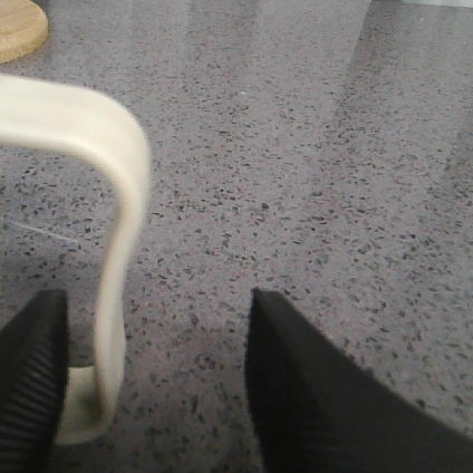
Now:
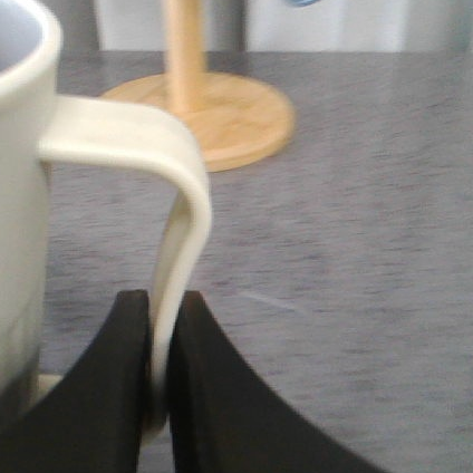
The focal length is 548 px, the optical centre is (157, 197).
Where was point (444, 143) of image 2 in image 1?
[188, 61]
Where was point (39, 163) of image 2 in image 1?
moved
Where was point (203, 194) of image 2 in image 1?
moved
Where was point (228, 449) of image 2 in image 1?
on the gripper
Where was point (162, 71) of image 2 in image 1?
out of view
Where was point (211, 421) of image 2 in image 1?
on the gripper
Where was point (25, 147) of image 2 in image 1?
moved
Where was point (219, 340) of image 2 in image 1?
on the gripper
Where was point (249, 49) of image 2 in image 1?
out of view
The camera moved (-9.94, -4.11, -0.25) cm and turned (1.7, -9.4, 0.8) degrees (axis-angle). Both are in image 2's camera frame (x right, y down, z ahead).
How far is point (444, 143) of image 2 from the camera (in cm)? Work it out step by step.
Match in image 1: (188, 61)
Lens distortion: small
Corrected for the turn = (188, 61) rotated by (-1.7, 9.4, -0.8) degrees = (277, 74)
Disparity in x = 277 − 444 = -167 px
Pixels from centre = 277 − 157 = 120 px
Depth = (focal length × move right − pixels from centre × move ahead) ÷ disparity = (548 × (-9.94) − 120 × (-0.25)) ÷ (-167) = (-5447.12 − (-30)) ÷ (-167) = -5417.12 ÷ (-167) = 32.4 cm
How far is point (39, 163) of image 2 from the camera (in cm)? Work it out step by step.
Match in image 1: it moved, so can't triangulate
Depth by eye ≈ 8.1 cm
